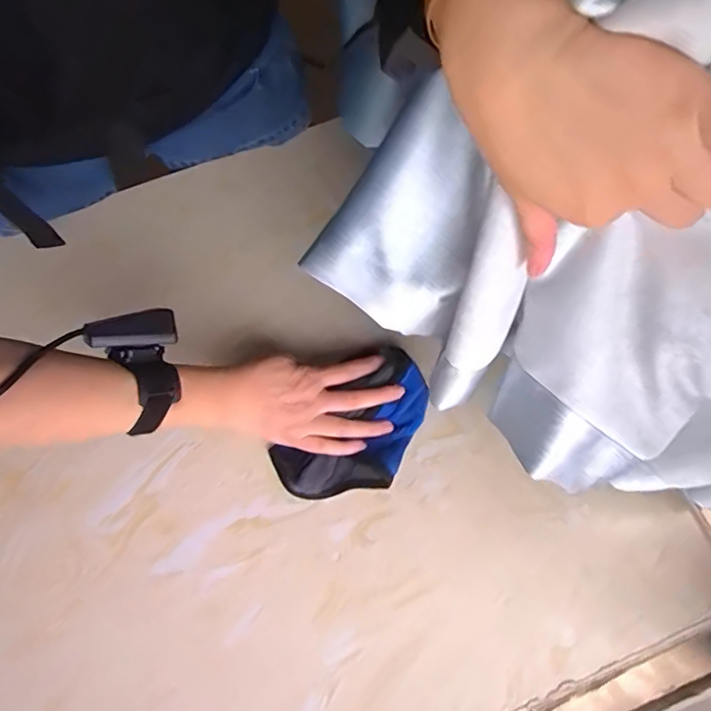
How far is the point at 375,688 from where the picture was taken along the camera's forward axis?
45.9cm

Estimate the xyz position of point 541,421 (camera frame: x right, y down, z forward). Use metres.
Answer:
(0.131, 0.047, 0.365)

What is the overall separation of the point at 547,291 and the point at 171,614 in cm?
47.0

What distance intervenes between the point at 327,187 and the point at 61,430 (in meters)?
0.401

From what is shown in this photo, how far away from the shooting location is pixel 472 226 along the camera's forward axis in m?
0.343

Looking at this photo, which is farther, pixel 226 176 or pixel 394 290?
pixel 226 176

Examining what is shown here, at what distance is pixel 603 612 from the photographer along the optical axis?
1.541 ft

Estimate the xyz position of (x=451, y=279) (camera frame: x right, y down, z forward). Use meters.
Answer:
(0.068, -0.054, 0.362)

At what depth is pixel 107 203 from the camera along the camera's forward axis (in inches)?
24.25

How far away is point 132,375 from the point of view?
40.4 cm

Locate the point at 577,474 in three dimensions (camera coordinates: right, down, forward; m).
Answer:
(0.165, 0.088, 0.385)

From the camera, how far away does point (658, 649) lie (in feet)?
1.507

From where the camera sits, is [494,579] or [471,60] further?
[494,579]

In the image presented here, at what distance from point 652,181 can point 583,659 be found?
1.380 feet

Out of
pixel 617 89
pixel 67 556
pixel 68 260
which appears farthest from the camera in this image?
pixel 68 260

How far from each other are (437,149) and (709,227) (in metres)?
0.156

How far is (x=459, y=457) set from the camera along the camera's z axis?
51.4 cm

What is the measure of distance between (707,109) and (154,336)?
0.390 meters

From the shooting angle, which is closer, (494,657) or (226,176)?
(494,657)

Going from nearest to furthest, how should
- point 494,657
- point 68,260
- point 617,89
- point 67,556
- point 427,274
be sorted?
point 617,89
point 427,274
point 494,657
point 67,556
point 68,260

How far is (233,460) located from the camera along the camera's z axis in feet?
1.685

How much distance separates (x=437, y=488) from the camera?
50.6cm

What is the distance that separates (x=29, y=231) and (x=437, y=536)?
0.497 meters
